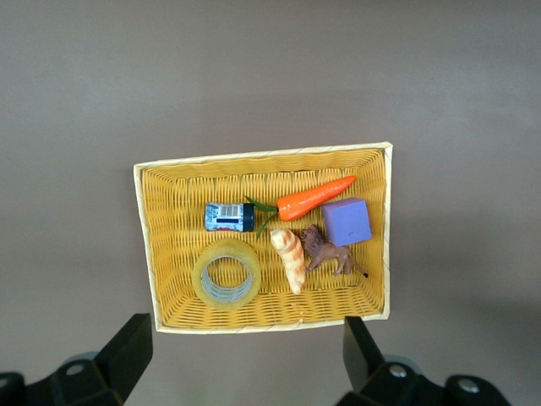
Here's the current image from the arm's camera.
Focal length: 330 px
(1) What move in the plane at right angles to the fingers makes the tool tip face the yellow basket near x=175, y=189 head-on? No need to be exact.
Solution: left 147 millimetres, then up 39 millimetres
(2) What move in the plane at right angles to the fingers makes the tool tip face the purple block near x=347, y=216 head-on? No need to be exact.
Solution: right 128 millimetres, then up 2 millimetres
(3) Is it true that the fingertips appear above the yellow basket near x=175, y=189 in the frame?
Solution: no
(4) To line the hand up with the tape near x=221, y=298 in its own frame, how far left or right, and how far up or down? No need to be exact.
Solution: left 72 millimetres, then down 142 millimetres
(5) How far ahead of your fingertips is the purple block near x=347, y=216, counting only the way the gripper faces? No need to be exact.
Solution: approximately 340 millimetres
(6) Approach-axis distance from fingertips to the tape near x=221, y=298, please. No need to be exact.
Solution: approximately 372 millimetres
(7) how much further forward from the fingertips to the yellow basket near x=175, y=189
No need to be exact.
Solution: approximately 387 millimetres
